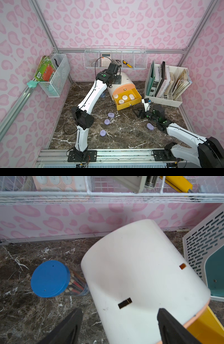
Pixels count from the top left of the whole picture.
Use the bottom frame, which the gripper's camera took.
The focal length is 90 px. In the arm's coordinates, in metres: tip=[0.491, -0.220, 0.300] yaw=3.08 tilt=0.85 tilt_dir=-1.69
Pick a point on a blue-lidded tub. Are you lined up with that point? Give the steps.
Blue-lidded tub: at (50, 278)
Going straight down, the gripper lands at: (118, 308)
Error right in the image ≈ -0.130 m
Error up in the image ≈ 0.049 m
Image right, in the arm's axes = (cos(yaw), sin(yaw)) = (cos(3.08), sin(3.08)) = (-0.998, 0.062)
Image up, in the arm's axes = (-sin(yaw), cos(yaw)) = (-0.062, -0.998)
Move = error right × image right + error up × image up = -0.130 × (-0.998, 0.062) + 0.049 × (-0.062, -0.998) = (0.127, -0.057) m
Goal = tip + move = (0.491, -0.220) + (0.127, -0.057) = (0.618, -0.277) m
Distance to move = √(0.127² + (-0.057)²) = 0.139 m
Lined up (within 0.02 m)? 0.139 ≥ 0.02, so no
